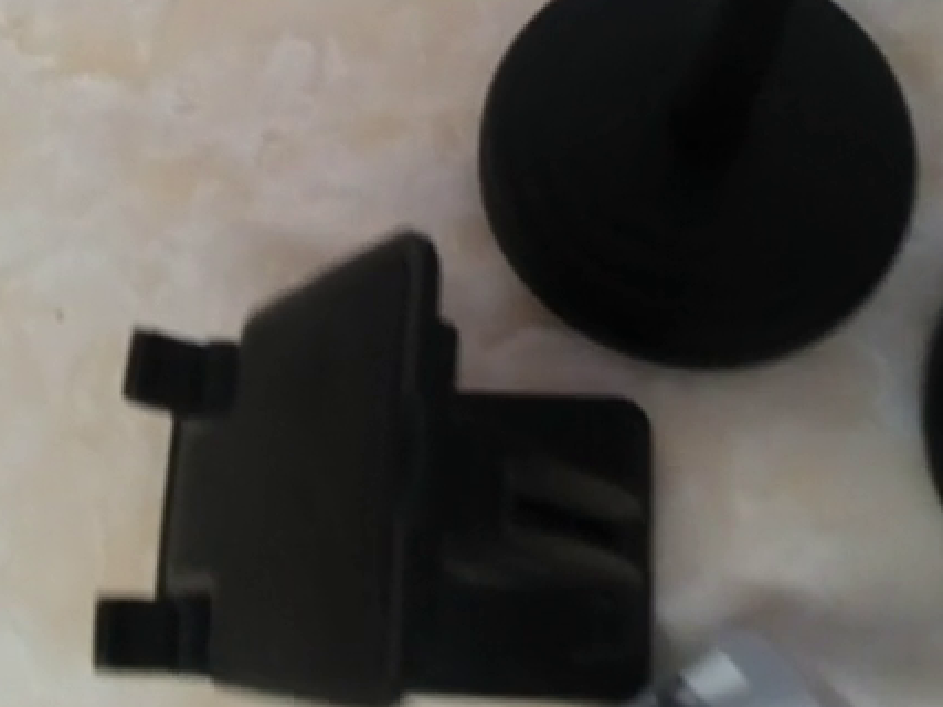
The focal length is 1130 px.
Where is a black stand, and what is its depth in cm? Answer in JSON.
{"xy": [383, 533], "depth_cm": 14.8}
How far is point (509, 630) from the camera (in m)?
0.245
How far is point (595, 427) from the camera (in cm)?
25.6
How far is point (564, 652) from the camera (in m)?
0.241
